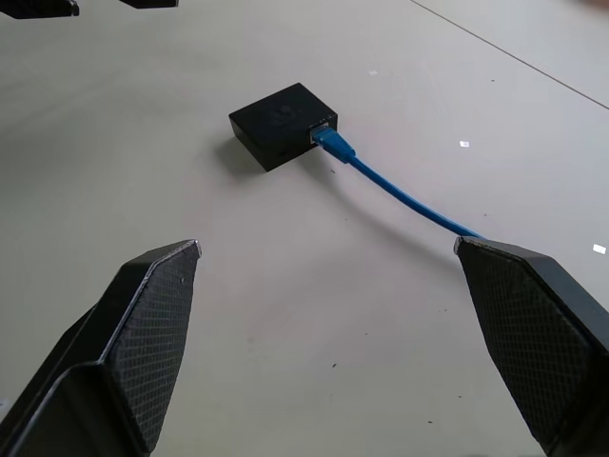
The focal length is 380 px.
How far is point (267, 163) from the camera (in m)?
0.214
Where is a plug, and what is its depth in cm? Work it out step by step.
Location: (276, 126)
Edge pixels: (244, 145), (325, 104)
Size in the image = √((325 - 244)² + (145 - 104)²) = 91 px
Actual size ≈ 5.5 cm
Distance from the camera = focal length × actual size / size in the image = 380 × 5.5 / 91 = 23.0 cm
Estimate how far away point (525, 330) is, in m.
0.072
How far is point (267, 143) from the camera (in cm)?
21.4
